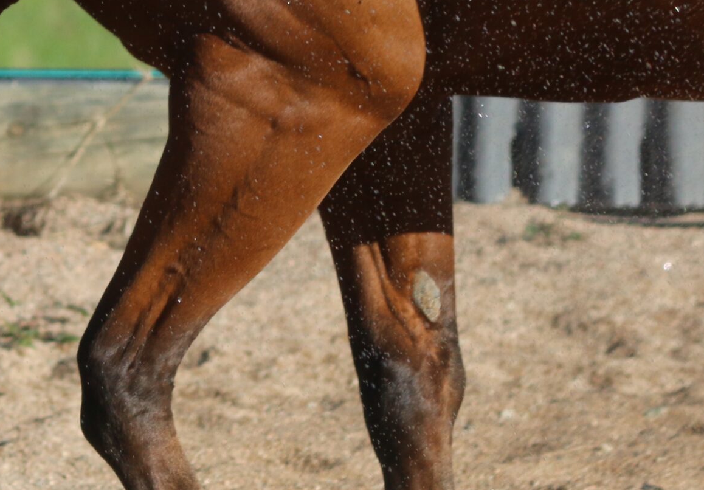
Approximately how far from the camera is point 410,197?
5112mm

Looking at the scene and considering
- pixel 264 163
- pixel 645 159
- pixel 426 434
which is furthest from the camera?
pixel 645 159

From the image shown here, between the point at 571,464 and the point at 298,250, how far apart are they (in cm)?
421

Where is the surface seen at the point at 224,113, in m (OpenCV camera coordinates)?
(-0.17, -0.18, 3.84)

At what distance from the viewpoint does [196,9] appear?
3828 millimetres

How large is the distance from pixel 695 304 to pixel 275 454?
2.85 meters

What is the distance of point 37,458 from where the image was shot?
25.9ft

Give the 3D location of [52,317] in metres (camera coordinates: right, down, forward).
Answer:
(-1.05, 0.25, 9.90)

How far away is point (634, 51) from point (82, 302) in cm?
612

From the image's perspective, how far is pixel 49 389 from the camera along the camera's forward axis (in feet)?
29.4

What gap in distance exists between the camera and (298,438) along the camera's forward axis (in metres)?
8.21

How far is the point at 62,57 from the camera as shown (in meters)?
27.9

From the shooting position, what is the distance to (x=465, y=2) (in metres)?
4.16

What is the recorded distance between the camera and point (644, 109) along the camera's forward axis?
1278 cm

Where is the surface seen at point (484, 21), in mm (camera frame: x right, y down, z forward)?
(194, -329, 4219)

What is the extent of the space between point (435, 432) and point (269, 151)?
138 centimetres

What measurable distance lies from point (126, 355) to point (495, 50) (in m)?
0.75

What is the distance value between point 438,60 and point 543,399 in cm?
454

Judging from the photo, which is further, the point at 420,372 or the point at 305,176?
the point at 420,372

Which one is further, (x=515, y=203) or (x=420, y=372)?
(x=515, y=203)

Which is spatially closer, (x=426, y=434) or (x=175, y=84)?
(x=175, y=84)

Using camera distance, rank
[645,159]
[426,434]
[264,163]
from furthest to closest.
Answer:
[645,159]
[426,434]
[264,163]

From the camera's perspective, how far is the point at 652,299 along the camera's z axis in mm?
10460
